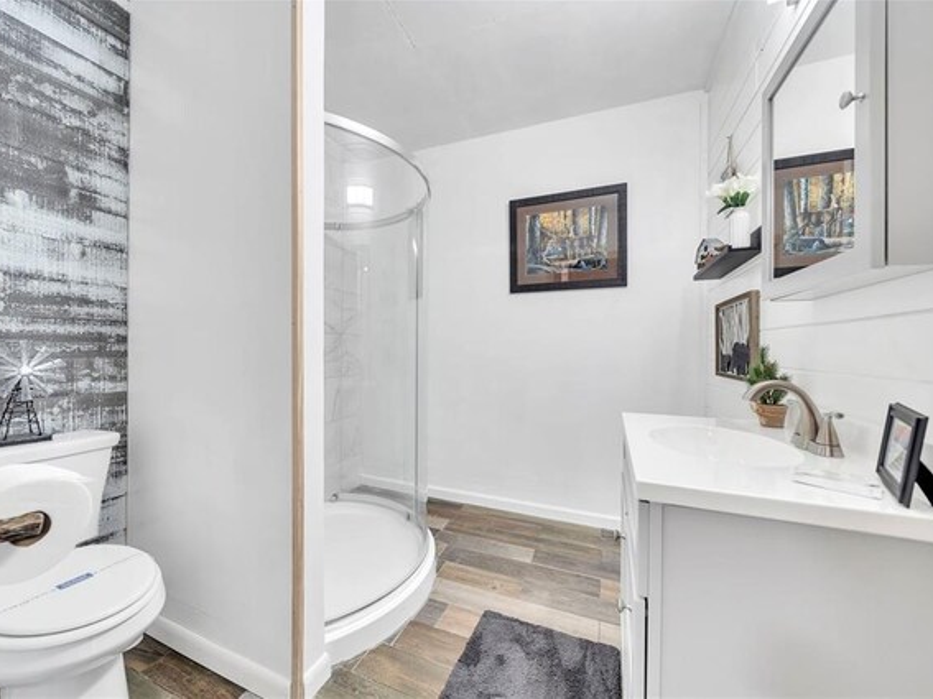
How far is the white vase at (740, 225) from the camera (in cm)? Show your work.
Edges: (738, 207), (740, 248)
Actual size: about 15.4 cm
Size in pixels = sqrt((740 - 738)^2 + (248 - 207)^2) = 41 px
Focal length: about 400 px
Depth = focal length * actual size / size in pixels = 400 * 15.4 / 41 = 150.2 cm
